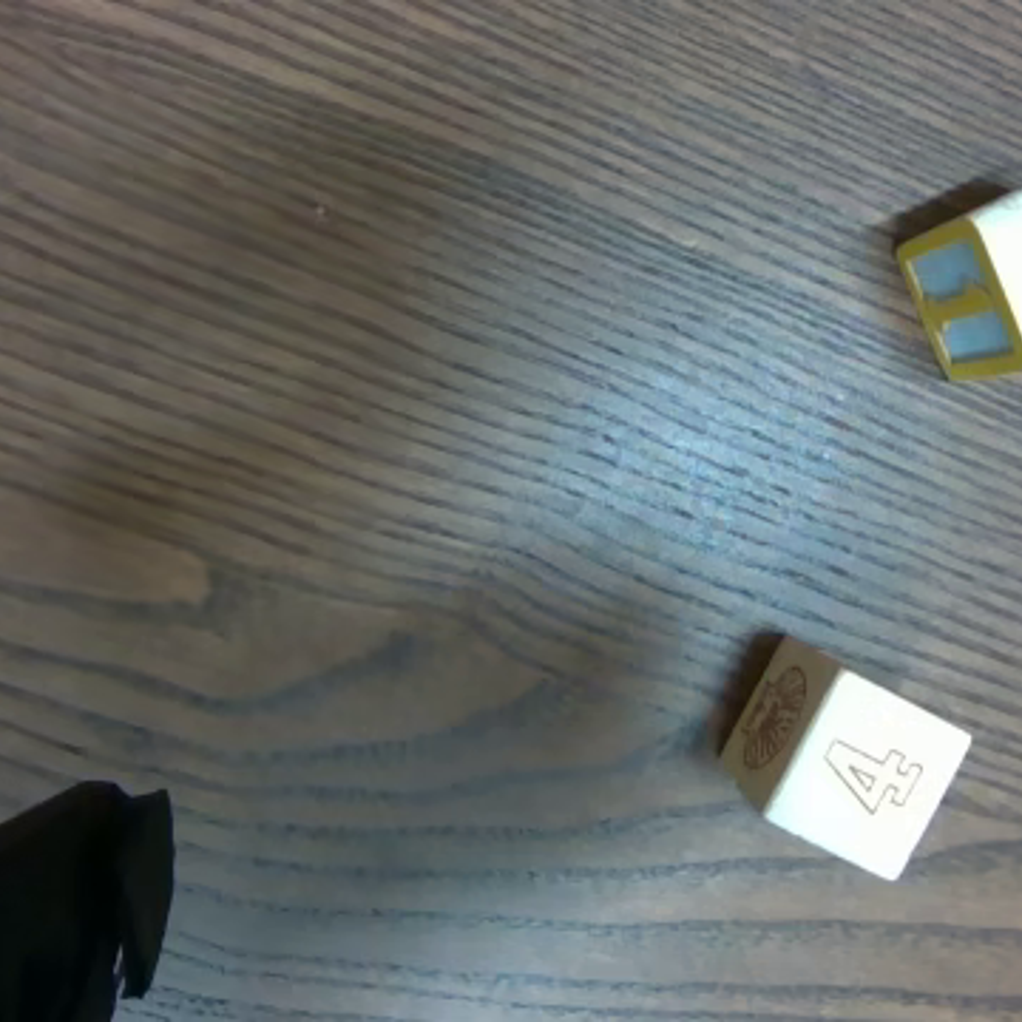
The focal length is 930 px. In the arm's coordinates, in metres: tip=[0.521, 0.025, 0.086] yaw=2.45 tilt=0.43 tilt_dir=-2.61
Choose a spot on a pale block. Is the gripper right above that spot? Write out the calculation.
Pale block: at (844, 756)
Where the gripper would land: (518, 662)
Gap right in the picture: about 0.055 m
Gap up in the picture: about -0.012 m
Picture right, in the arm's axes = (cos(yaw), sin(yaw)) = (cos(2.45), sin(2.45)) = (-0.770, 0.638)
Picture up, in the arm's axes = (-sin(yaw), cos(yaw)) = (-0.638, -0.770)
Move = gap right * picture right + gap up * picture up = 0.055 * (-0.770, 0.638) + (-0.012) * (-0.638, -0.770) = (-0.035, 0.044) m
New position = tip + move = (0.521, 0.025) + (-0.035, 0.044) = (0.486, 0.069) m
Distance to move = sqrt((-0.035)^2 + 0.044^2) = 0.056 m
Lined up (within 0.02 m)? 0.056 >= 0.02, so no
